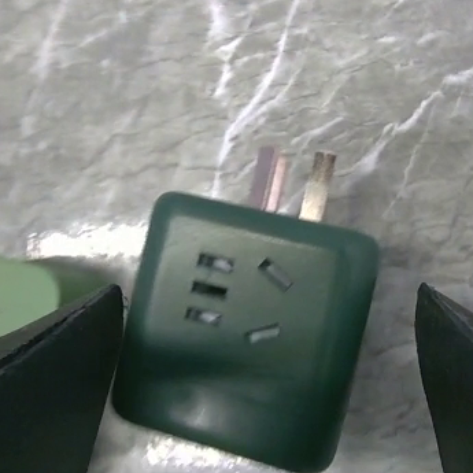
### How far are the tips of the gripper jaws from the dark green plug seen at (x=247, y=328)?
Approximately 2.7 centimetres

